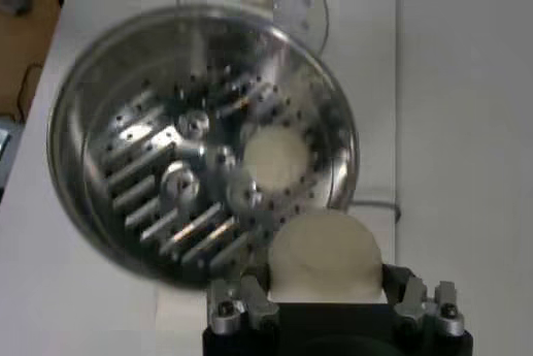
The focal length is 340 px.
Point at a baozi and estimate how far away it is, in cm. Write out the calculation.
Pixel: (322, 258)
Edges: (268, 256), (380, 256)
Size in pixels = 380 - 268 = 112 px
Physical size: about 7.7 cm
Distance = focal length * physical size / size in pixels = 340 * 7.7 / 112 = 23.4 cm
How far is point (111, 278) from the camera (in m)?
0.474
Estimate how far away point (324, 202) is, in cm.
42.3
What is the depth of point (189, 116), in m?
0.407
